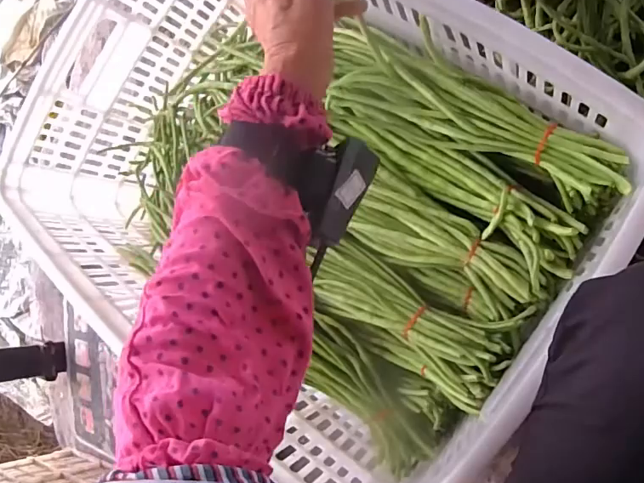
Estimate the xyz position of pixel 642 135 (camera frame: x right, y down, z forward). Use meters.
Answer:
(0.231, -0.078, 0.324)

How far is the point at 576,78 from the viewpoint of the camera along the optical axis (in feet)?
1.099

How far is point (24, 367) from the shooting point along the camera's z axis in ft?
2.672

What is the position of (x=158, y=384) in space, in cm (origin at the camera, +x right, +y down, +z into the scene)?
(-8.7, 7.4, 25.8)

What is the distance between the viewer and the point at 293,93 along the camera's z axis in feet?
1.015

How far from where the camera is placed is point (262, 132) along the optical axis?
315 mm

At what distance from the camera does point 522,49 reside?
36.0 cm

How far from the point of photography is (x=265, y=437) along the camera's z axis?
0.916ft

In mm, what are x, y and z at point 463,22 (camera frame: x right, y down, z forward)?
(111, -178, 385)

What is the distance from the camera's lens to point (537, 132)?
1.340 ft

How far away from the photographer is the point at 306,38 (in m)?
0.316

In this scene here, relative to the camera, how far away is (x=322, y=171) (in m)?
0.315
